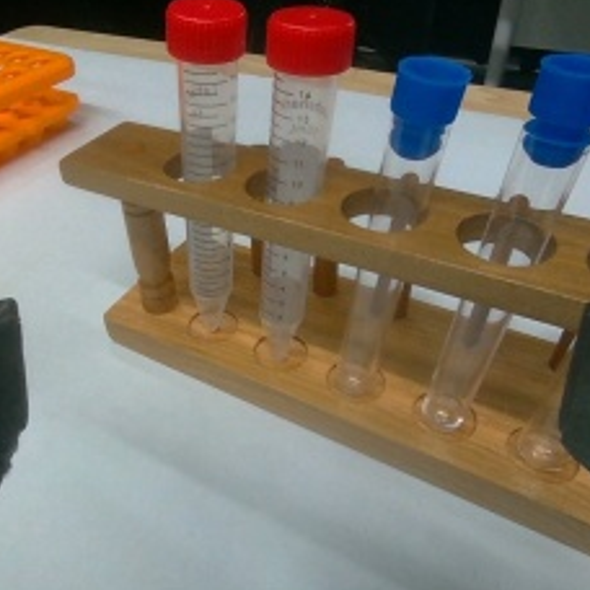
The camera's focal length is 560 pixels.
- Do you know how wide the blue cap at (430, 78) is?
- Probably around 15 millimeters.
